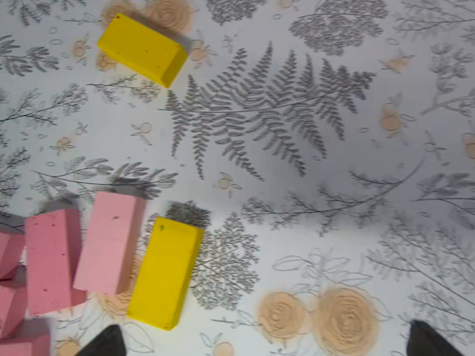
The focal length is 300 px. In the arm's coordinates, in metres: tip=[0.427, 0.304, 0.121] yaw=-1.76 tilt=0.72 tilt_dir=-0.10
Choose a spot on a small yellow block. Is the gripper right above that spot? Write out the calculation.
Small yellow block: at (132, 43)
Where the gripper would land: (277, 294)
Offset right in the picture: about -0.107 m
Offset up in the picture: about 0.167 m
Picture right, in the arm's axes = (cos(yaw), sin(yaw)) = (cos(-1.76), sin(-1.76)) = (-0.188, -0.982)
Picture up, in the arm's axes = (-sin(yaw), cos(yaw)) = (0.982, -0.188)
Move = offset right * picture right + offset up * picture up = -0.107 * (-0.188, -0.982) + 0.167 * (0.982, -0.188) = (0.184, 0.074) m
New position = tip + move = (0.427, 0.304) + (0.184, 0.074) = (0.611, 0.378) m
Length of the move = sqrt(0.184^2 + 0.074^2) = 0.198 m
Lined up (within 0.02 m)? 0.198 >= 0.02, so no
